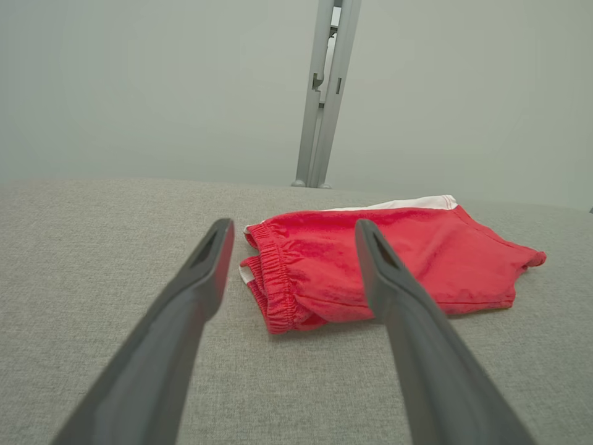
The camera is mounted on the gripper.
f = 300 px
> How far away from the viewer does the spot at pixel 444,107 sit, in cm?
The estimated depth of the spot at pixel 444,107 from the camera is 74.1 cm.
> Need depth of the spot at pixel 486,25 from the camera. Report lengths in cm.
The distance between the lens and the spot at pixel 486,25 is 65.0 cm.
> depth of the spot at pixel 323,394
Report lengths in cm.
In camera coordinates, the spot at pixel 323,394 has a depth of 20.4 cm.
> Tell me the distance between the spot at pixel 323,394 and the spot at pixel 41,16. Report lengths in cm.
The spot at pixel 323,394 and the spot at pixel 41,16 are 81.3 cm apart.
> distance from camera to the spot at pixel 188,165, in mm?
Seen from the camera, the spot at pixel 188,165 lies at a depth of 745 mm.
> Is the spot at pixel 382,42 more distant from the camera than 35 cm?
Yep
